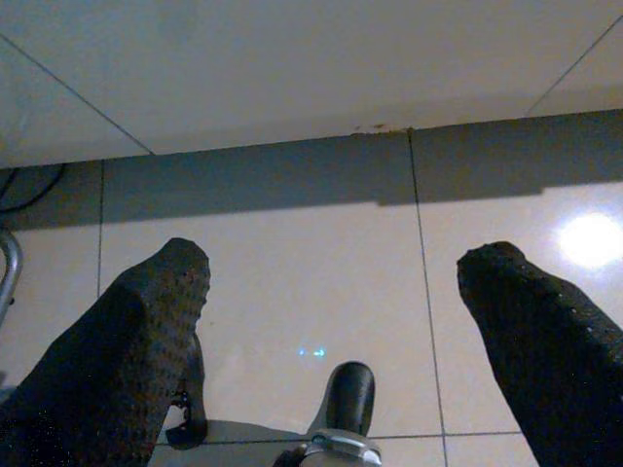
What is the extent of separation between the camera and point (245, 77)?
0.458 meters

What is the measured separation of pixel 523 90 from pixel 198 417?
0.682 metres

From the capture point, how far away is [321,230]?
0.674m

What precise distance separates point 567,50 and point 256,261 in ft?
1.716

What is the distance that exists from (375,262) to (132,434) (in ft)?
1.974

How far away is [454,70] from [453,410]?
0.491 metres

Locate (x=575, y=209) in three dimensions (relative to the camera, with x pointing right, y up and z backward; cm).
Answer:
(43.8, 3.3, -64.0)

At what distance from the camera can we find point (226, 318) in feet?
2.171

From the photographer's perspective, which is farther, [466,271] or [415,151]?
[415,151]

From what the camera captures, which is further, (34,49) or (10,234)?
(10,234)

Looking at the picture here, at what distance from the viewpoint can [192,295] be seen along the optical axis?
0.090m

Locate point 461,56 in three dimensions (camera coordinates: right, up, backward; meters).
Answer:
(0.174, 0.198, -0.445)

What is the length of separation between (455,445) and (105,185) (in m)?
0.749

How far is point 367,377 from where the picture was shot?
601 mm

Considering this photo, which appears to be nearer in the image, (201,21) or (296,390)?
(201,21)

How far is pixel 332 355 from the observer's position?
63.2cm

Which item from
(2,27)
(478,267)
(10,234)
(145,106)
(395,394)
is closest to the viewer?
(478,267)

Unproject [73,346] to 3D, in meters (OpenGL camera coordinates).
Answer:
(-0.039, -0.019, -0.064)

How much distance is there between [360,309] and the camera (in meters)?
0.639

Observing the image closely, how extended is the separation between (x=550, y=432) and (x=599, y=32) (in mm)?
510

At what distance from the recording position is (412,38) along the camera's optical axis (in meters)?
0.407

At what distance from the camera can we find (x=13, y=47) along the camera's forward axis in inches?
15.29

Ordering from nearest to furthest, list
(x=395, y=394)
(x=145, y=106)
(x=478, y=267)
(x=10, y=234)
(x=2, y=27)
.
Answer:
(x=478, y=267), (x=2, y=27), (x=145, y=106), (x=395, y=394), (x=10, y=234)
